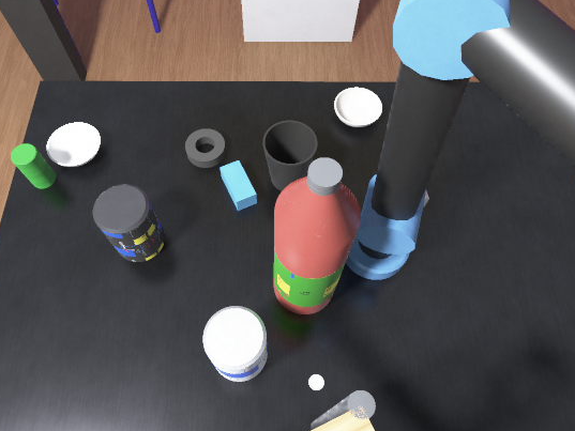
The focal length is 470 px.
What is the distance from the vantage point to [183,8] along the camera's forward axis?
2.27 m

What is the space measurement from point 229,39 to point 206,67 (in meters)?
0.20

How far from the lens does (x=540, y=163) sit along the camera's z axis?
797 mm

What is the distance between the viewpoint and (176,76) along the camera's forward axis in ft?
6.80

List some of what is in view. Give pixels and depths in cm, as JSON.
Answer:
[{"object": "bowl", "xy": [358, 107], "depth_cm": 83.4}, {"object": "can", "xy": [236, 342], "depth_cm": 54.2}, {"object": "cup", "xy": [289, 150], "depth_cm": 75.1}]

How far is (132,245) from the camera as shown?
63.9 cm

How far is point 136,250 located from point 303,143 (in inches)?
11.53

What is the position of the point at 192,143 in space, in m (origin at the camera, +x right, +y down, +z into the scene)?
(-0.156, -0.117, 0.772)

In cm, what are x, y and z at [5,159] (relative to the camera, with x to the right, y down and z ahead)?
(-112.1, -22.2, 185.8)

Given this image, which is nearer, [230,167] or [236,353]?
[236,353]

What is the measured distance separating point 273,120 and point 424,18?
0.53 m

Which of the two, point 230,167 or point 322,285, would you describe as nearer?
point 322,285

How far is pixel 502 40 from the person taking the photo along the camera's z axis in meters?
0.30

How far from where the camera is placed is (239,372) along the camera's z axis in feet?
1.81

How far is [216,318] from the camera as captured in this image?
0.55 metres

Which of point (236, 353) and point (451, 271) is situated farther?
point (451, 271)

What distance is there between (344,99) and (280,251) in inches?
16.19

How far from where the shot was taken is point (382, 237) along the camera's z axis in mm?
586
